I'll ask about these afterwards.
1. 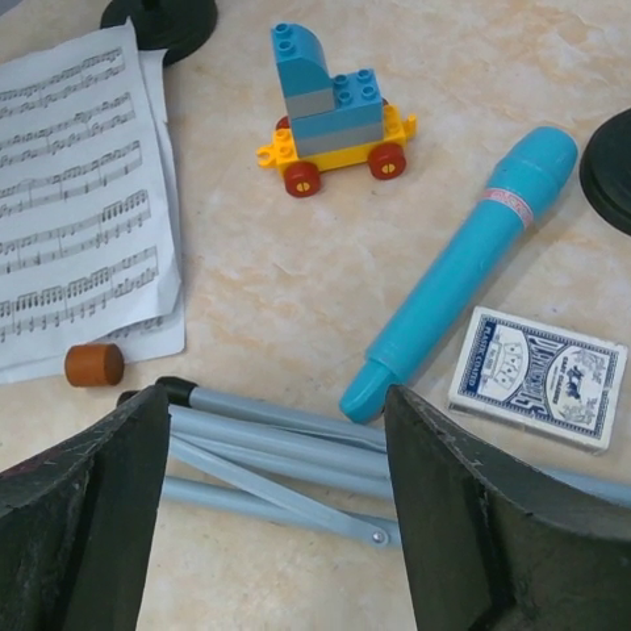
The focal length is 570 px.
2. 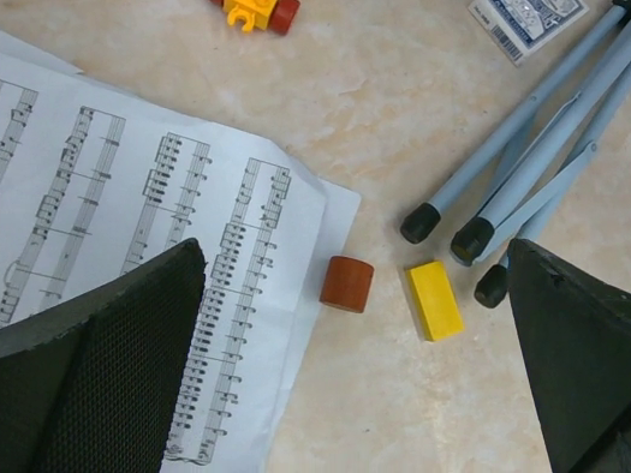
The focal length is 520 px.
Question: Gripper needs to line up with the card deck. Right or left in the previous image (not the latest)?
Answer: right

